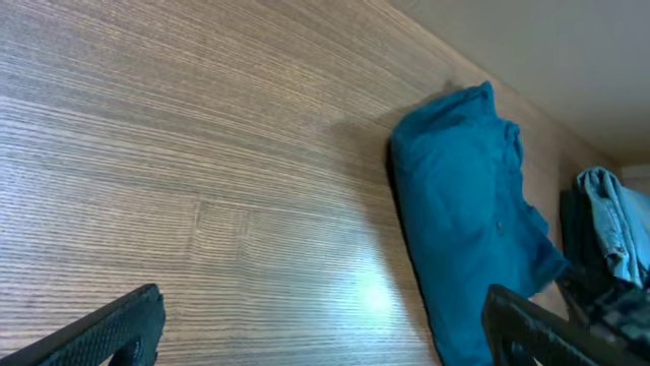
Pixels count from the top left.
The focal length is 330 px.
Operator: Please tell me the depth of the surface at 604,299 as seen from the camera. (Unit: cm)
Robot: Around 49.8cm
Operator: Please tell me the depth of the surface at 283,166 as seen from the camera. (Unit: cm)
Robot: Around 28.0cm
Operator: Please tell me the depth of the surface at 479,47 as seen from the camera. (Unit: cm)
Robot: Around 45.5cm
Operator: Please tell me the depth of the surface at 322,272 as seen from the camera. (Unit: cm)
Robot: Around 28.3cm
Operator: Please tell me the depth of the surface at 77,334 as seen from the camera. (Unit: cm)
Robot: Around 6.4cm
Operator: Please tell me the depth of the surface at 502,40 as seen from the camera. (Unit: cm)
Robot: Around 43.7cm
